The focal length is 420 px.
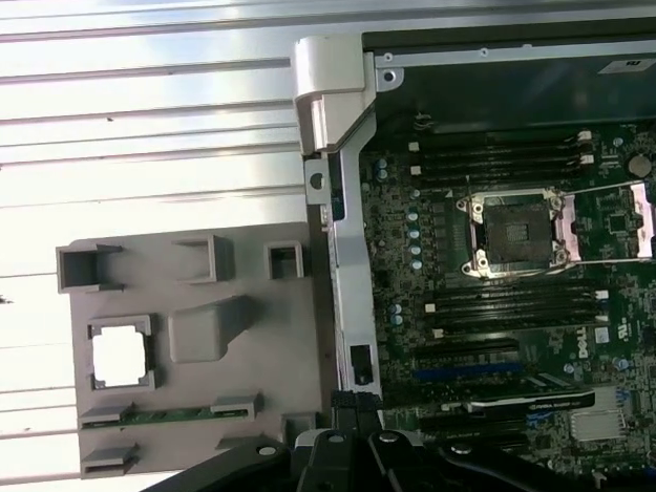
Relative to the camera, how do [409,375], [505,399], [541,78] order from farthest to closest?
[409,375] > [505,399] > [541,78]

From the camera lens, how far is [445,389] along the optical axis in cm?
31.3

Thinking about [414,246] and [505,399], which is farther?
[414,246]

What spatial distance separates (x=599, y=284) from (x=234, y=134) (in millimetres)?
352

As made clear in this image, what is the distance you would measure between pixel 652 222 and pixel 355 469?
32.4 centimetres

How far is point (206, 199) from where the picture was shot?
1.235ft

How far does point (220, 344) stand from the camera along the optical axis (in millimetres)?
231

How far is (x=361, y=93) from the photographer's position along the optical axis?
0.21m

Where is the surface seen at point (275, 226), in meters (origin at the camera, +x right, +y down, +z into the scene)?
(-0.047, -0.018, 0.372)

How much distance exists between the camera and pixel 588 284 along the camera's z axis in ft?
1.17

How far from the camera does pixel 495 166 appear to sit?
0.36 meters

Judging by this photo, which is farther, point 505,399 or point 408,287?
point 408,287

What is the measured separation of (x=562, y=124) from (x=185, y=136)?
0.34m

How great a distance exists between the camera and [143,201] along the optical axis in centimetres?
37.6

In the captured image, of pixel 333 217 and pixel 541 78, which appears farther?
pixel 541 78

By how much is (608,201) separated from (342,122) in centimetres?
28.7

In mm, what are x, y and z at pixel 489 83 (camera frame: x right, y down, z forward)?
(100, -100, 254)

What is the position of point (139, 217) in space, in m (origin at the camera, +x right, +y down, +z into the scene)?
(-0.171, -0.026, 0.375)

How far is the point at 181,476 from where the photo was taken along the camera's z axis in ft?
0.30

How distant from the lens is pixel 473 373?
1.116 ft

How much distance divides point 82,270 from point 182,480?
1.029 feet

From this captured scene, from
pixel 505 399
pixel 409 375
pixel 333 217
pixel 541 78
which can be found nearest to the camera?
pixel 333 217

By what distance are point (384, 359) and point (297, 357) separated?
0.249ft
